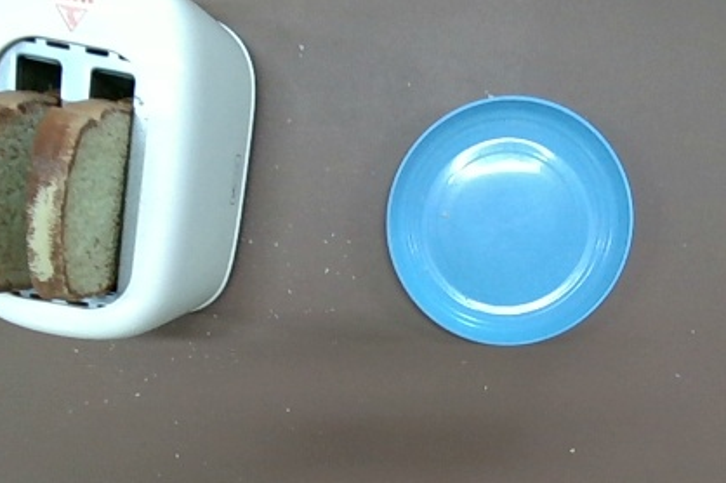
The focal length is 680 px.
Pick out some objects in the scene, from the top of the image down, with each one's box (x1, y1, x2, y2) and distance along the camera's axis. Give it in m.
- blue plate: [387, 97, 634, 346], 0.556 m
- brown bread slice: [28, 99, 132, 301], 0.332 m

